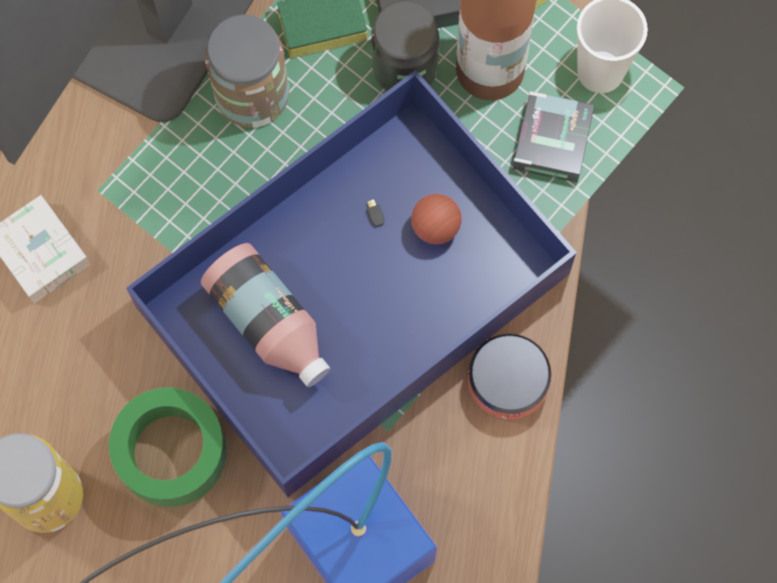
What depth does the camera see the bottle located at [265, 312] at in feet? 5.9
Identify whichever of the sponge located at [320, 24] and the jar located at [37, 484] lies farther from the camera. sponge
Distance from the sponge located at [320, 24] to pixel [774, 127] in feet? 3.3
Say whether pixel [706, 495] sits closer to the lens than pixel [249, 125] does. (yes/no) no
